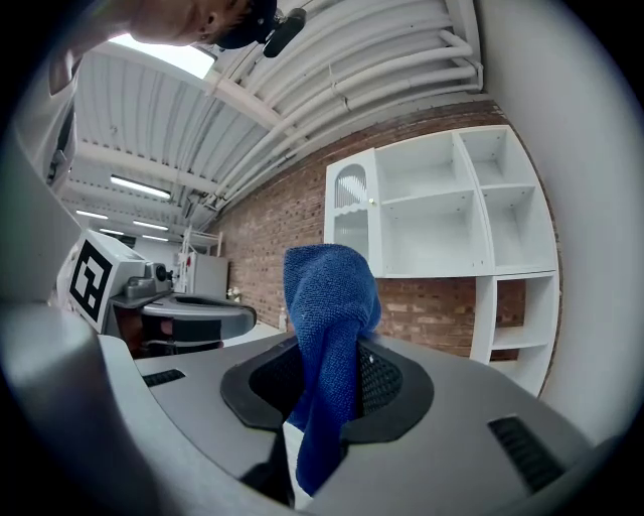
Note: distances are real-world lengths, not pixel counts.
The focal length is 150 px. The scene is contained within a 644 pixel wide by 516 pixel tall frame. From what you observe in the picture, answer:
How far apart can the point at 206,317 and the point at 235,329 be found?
0.105 feet

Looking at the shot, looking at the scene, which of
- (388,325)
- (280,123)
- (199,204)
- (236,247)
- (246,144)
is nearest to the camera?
(388,325)

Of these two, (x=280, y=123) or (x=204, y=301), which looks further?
(x=280, y=123)

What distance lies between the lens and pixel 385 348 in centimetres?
7.2

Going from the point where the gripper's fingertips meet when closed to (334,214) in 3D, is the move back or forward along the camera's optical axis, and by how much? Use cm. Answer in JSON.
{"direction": "forward", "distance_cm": 64.1}

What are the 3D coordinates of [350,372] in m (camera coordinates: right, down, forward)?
(0.013, 0.068, 0.077)

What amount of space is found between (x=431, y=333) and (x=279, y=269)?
1332mm

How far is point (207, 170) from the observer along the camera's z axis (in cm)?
198.2

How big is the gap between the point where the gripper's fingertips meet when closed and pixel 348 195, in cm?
71.3

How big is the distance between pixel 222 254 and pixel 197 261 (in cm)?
77.1

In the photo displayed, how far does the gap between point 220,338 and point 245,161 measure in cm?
196.0

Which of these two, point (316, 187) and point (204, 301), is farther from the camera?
point (316, 187)

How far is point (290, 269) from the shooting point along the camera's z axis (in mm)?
109

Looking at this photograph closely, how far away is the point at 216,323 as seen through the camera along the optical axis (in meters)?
0.11

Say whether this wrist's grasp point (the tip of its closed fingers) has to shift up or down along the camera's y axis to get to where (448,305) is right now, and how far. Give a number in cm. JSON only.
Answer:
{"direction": "down", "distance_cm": 20.3}

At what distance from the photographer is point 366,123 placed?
1.04 metres

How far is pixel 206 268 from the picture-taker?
1865mm

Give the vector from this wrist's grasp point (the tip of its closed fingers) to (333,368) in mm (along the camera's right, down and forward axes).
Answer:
(10, 11, -30)

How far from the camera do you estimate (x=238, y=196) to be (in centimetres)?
227.1

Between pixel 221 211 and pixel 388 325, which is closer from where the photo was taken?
pixel 388 325

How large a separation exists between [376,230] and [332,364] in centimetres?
58.8

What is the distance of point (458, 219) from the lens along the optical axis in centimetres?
61.2

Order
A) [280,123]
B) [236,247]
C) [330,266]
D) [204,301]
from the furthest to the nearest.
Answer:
1. [236,247]
2. [280,123]
3. [204,301]
4. [330,266]

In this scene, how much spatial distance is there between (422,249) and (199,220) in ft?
15.71

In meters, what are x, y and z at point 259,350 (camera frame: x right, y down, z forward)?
(-0.036, 0.049, 0.068)

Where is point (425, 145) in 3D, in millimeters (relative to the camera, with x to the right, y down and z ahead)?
(464, -537, 566)

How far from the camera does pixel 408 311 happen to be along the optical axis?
0.77 metres
